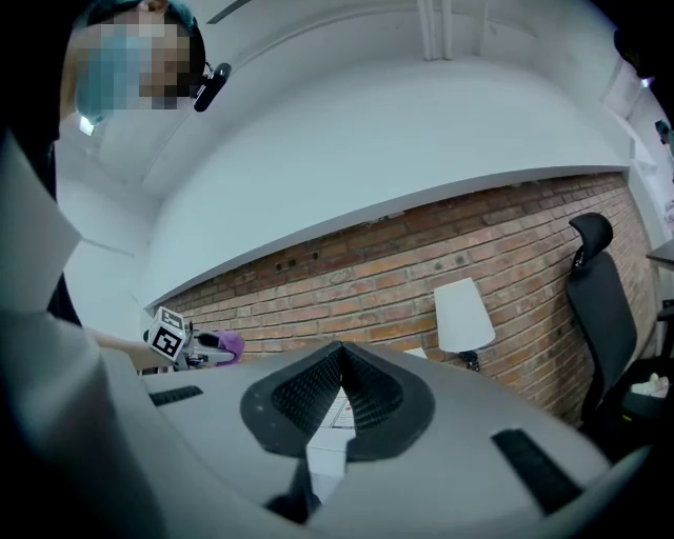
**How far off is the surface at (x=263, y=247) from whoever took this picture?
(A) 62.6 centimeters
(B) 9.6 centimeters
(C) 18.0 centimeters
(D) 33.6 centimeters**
A

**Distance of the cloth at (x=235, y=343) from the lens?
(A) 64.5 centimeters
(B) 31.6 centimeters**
B

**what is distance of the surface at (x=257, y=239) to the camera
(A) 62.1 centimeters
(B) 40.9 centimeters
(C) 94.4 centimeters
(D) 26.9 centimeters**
A

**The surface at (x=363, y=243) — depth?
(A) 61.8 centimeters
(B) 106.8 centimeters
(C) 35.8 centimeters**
A

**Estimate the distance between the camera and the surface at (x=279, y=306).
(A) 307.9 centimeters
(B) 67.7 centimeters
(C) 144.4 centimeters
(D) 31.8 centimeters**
B

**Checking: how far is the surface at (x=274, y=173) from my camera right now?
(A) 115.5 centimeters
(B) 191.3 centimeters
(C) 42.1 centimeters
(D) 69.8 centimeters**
D

